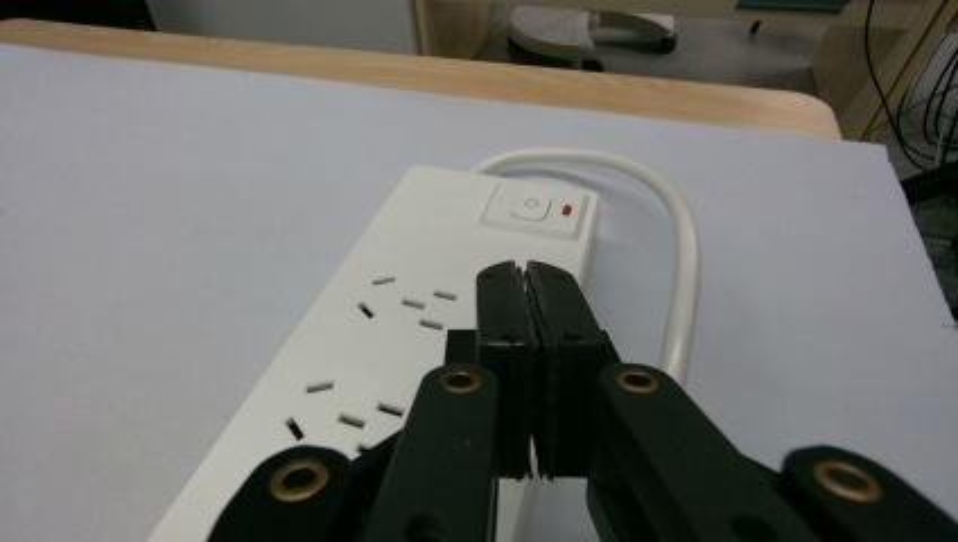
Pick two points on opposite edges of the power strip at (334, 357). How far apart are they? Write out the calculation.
True size ≈ 15.3 cm
Edges: (195, 473), (546, 184)
Size in pixels = √((546 - 195)² + (473 - 184)²) = 455 px
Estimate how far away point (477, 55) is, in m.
1.78
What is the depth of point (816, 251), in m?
0.20
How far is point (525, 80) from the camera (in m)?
0.37
